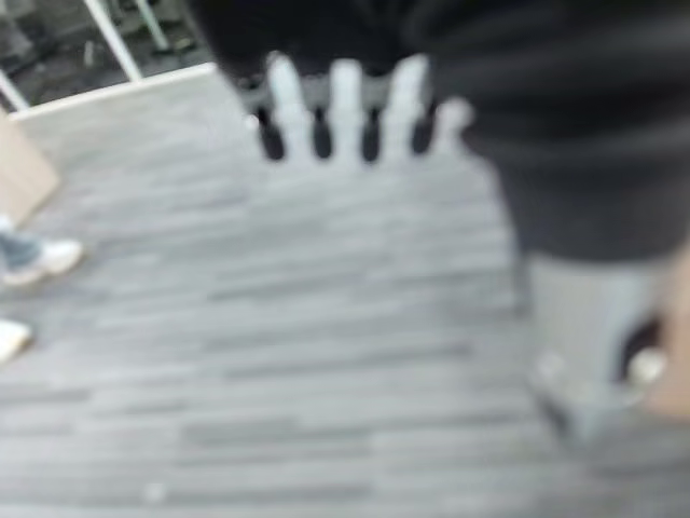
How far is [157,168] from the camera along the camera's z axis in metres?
1.207

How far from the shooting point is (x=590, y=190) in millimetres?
115

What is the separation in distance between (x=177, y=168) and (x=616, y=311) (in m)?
1.325

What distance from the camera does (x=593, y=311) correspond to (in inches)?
6.00

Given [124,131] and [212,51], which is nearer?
[212,51]

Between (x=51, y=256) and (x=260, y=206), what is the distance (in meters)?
0.588

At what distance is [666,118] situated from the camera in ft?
0.310

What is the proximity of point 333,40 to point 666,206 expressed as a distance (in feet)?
0.460

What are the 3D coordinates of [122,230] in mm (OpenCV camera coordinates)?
(-682, -144, 1005)

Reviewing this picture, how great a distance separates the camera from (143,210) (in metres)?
1.049

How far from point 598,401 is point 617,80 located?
169 millimetres

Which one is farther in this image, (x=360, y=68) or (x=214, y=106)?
(x=214, y=106)

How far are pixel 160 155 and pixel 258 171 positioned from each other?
1.541ft

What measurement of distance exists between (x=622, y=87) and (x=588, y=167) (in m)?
0.024

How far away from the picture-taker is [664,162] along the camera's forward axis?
101 mm

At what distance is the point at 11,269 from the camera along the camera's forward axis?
3.031ft

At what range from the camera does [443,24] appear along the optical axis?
0.108 m

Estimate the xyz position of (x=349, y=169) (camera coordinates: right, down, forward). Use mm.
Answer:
(-8, -325, 1006)

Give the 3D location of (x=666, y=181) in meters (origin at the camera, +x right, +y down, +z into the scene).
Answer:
(0.101, -0.031, 0.108)

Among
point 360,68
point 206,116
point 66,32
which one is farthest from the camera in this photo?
point 66,32

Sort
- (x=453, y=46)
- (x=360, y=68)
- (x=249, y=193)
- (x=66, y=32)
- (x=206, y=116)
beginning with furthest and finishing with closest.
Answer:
(x=66, y=32), (x=206, y=116), (x=249, y=193), (x=360, y=68), (x=453, y=46)

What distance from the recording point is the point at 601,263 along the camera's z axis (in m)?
0.138

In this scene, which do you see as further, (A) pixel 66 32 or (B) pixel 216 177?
(A) pixel 66 32
